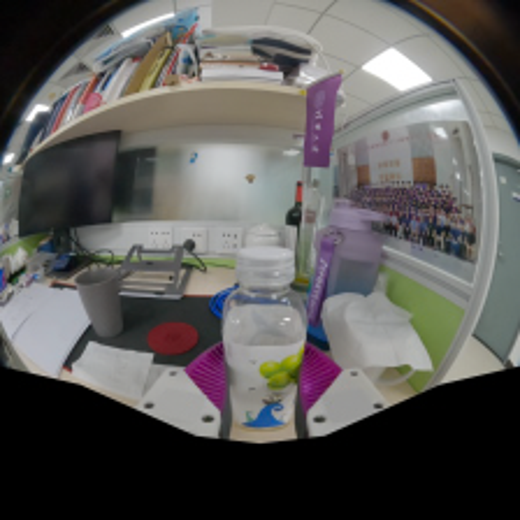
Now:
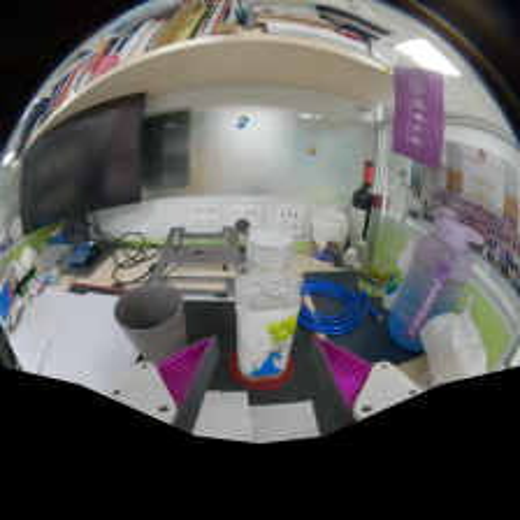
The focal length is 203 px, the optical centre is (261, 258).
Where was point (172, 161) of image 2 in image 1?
[140, 190]
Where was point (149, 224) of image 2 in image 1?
[118, 242]
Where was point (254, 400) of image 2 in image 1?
[157, 360]
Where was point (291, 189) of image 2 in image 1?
[232, 214]
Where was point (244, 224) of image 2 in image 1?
[191, 244]
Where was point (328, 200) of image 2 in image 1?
[267, 222]
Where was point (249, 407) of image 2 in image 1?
[151, 365]
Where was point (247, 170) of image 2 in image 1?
[195, 199]
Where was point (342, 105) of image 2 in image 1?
[278, 135]
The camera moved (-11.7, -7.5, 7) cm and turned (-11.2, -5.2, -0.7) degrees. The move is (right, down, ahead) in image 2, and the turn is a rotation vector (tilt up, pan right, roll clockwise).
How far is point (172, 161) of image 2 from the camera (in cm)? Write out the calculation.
In image 1: (140, 190)
Lens distortion: too large to triangulate
Depth by eye ≈ 47.9 cm
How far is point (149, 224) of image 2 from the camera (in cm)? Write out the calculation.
In image 1: (118, 242)
Lens distortion: too large to triangulate
Depth by eye ≈ 52.9 cm
